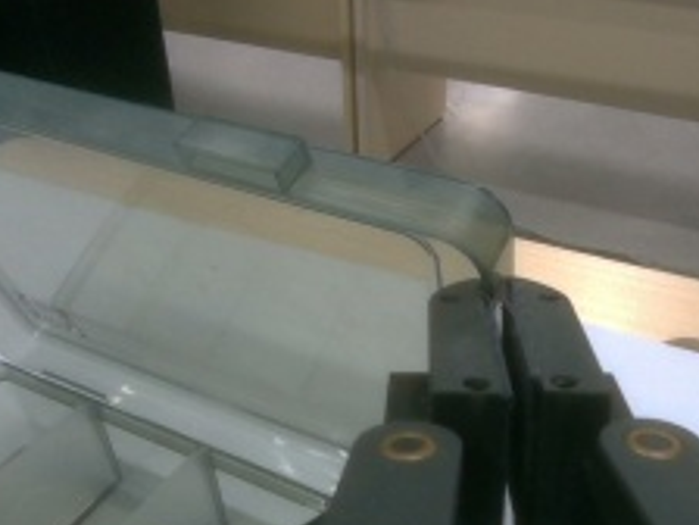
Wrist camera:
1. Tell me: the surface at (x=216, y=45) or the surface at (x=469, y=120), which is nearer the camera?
In this photo, of the surface at (x=216, y=45) and the surface at (x=469, y=120), the one closer to the camera is the surface at (x=469, y=120).
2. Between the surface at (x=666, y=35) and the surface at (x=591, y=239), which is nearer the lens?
Of the surface at (x=591, y=239) and the surface at (x=666, y=35), the lower depth value goes to the surface at (x=666, y=35).
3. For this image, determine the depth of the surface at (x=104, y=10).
The estimated depth of the surface at (x=104, y=10) from the camera is 1.28 m.
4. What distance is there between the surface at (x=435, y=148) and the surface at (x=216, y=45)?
The vector from the surface at (x=435, y=148) to the surface at (x=216, y=45) has a length of 1.28 m.
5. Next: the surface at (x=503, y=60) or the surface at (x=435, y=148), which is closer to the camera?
When the surface at (x=503, y=60) and the surface at (x=435, y=148) are compared by distance to the camera, the closer is the surface at (x=503, y=60).
